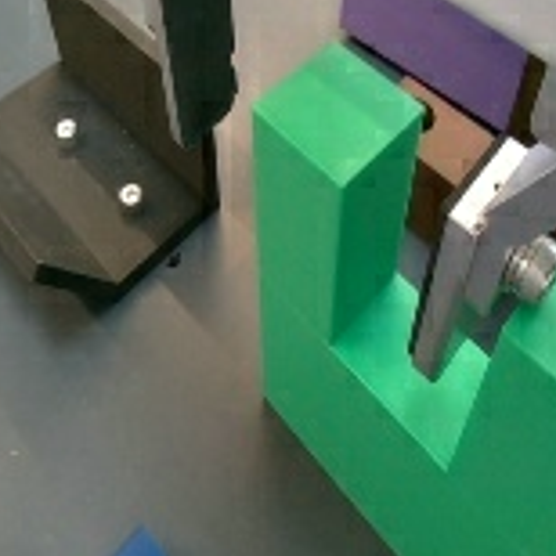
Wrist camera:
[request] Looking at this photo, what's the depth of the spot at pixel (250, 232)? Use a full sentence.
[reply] From where the picture was taken, the spot at pixel (250, 232) is about 25 centimetres away.
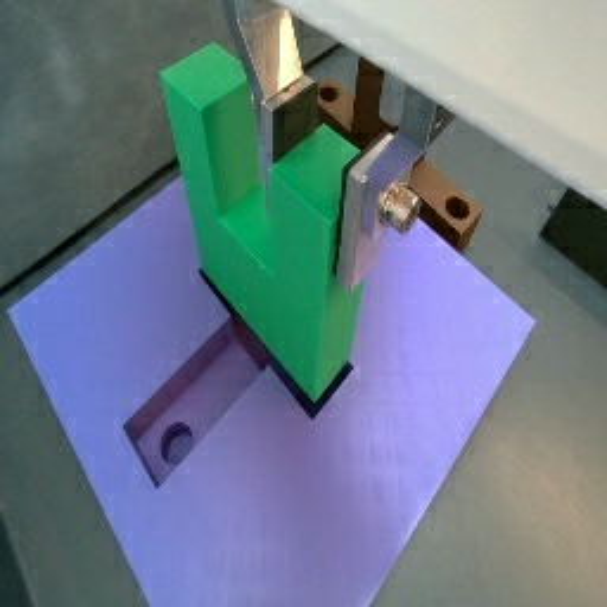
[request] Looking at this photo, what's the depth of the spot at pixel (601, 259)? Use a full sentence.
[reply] From where the picture was taken, the spot at pixel (601, 259) is about 29 centimetres away.
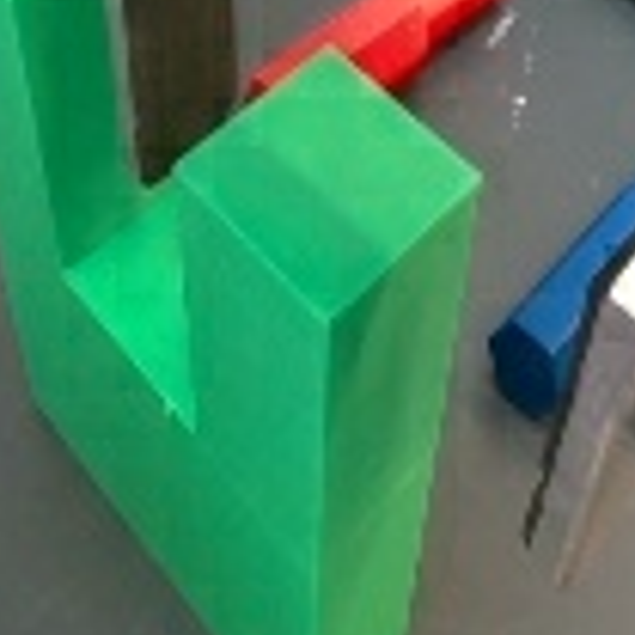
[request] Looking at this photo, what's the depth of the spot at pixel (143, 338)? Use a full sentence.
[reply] From where the picture was taken, the spot at pixel (143, 338) is about 18 centimetres away.
